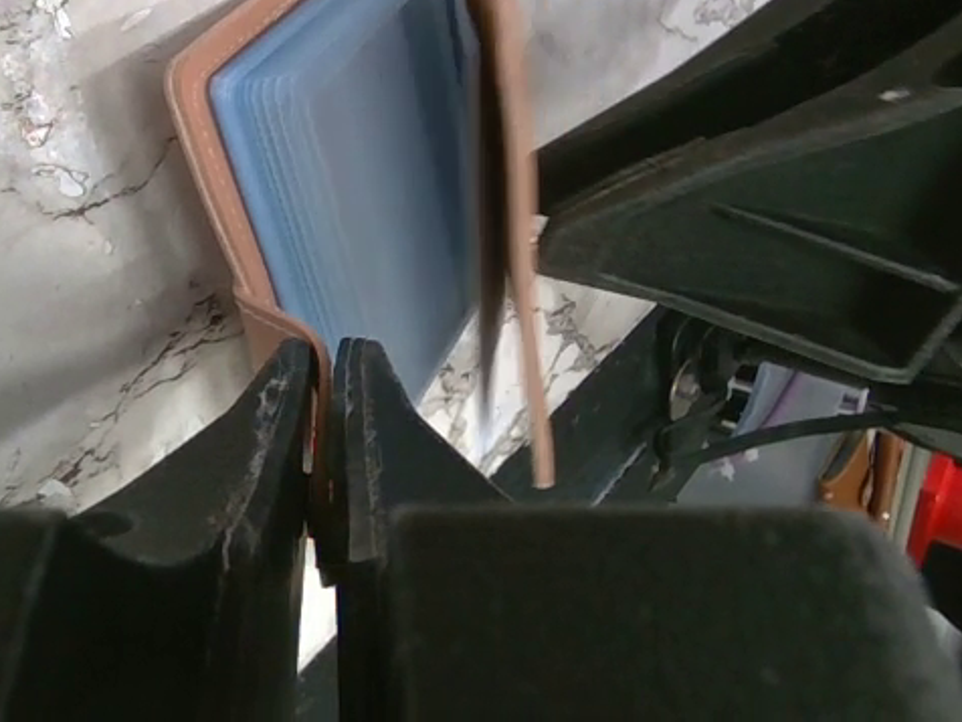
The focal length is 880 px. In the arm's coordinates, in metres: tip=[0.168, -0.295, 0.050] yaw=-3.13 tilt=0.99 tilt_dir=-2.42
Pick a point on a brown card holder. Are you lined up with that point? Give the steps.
Brown card holder: pixel (506, 114)
Spot straight below the gripper: (188, 304)
Gap right in the picture: about 0.055 m
Gap up in the picture: about 0.035 m
Picture right, in the arm's axes = (cos(yaw), sin(yaw)) = (cos(-3.13), sin(-3.13)) = (-1.000, -0.012)
Picture up, in the arm's axes = (-sin(yaw), cos(yaw)) = (0.012, -1.000)
Move = gap right * picture right + gap up * picture up = 0.055 * (-1.000, -0.012) + 0.035 * (0.012, -1.000) = (-0.055, -0.036) m
New position = tip + move = (0.168, -0.295) + (-0.055, -0.036) = (0.113, -0.331) m
Distance to move = sqrt((-0.055)^2 + (-0.036)^2) = 0.066 m
Lined up (within 0.02 m)? 0.066 >= 0.02, so no
